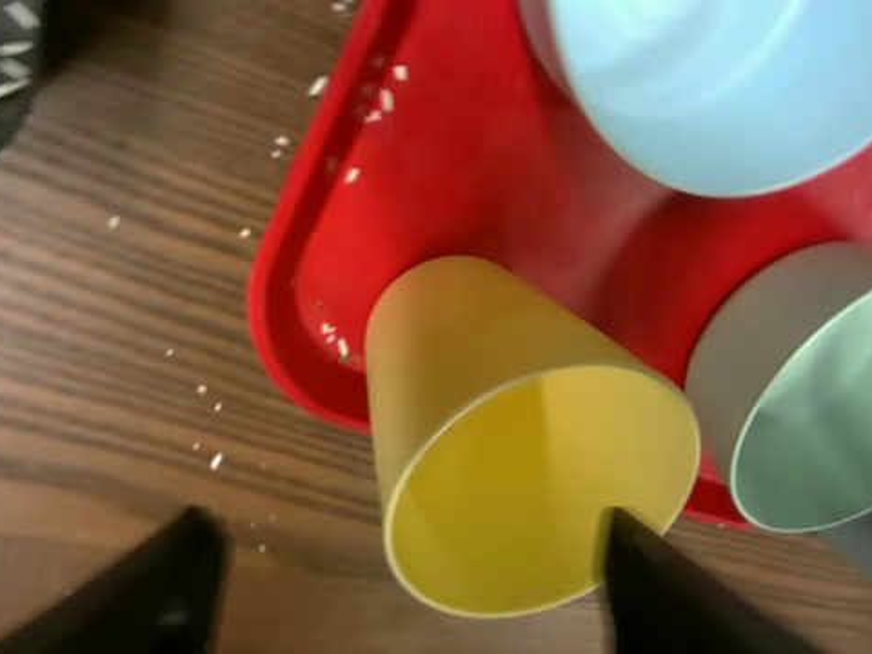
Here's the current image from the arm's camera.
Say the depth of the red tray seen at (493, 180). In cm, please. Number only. 18.2
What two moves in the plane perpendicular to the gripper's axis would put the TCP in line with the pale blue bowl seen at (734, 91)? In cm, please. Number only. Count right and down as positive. (9.7, -5.9)
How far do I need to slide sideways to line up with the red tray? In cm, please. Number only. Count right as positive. 2.6
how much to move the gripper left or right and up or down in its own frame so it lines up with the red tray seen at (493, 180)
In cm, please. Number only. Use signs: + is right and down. (2.6, -3.3)
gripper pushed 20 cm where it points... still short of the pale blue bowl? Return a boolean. False
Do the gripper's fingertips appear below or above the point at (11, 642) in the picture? Above
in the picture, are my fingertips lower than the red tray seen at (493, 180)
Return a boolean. True
